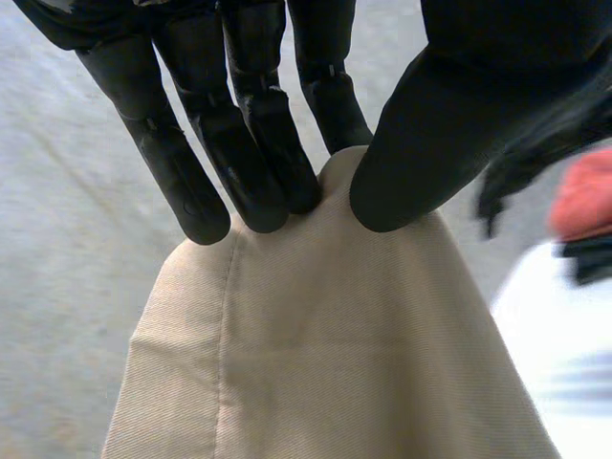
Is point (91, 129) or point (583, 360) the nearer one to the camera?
point (583, 360)

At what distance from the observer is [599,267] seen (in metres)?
0.56

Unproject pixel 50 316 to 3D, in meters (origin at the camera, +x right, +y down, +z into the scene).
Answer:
(-0.394, 0.129, 0.571)

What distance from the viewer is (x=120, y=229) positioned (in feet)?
2.15

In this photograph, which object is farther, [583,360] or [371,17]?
[371,17]

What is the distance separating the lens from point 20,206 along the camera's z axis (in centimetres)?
62.4

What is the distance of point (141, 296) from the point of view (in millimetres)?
620

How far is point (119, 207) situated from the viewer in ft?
2.20

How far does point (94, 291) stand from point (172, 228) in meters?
0.16

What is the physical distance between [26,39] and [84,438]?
76.6 cm

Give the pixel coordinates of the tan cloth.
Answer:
(316, 344)

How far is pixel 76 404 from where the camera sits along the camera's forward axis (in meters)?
0.54

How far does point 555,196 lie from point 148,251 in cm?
104.1

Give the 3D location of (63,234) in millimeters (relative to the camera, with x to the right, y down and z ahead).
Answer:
(-408, 3, 625)

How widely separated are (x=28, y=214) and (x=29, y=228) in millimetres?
25

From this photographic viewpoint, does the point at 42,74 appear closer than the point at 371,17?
Yes

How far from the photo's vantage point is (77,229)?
0.64 meters

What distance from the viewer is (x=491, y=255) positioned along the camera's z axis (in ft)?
2.87
